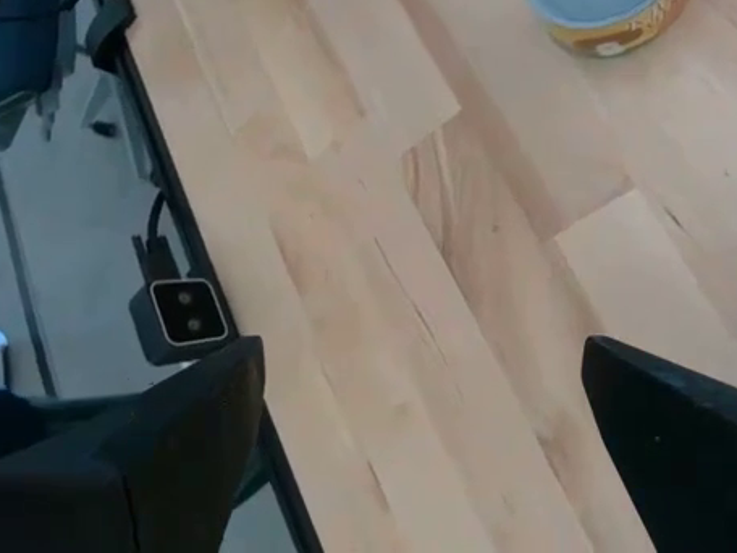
Is 3.5 inches more than the distance from the fingertips to the can seen at (606,10)? Reply YES or NO.
NO
